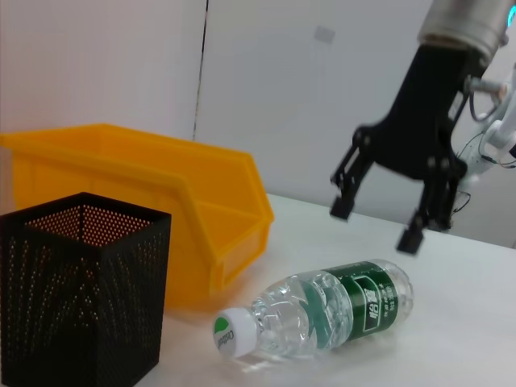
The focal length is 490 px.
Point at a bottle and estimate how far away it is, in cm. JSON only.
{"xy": [322, 310], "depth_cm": 36.0}
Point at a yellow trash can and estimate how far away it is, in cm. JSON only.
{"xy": [186, 210], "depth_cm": 37.2}
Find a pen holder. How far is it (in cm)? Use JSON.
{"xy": [76, 291], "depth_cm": 26.5}
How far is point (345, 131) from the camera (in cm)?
76.2
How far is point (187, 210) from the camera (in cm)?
37.2
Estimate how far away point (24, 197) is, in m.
0.437
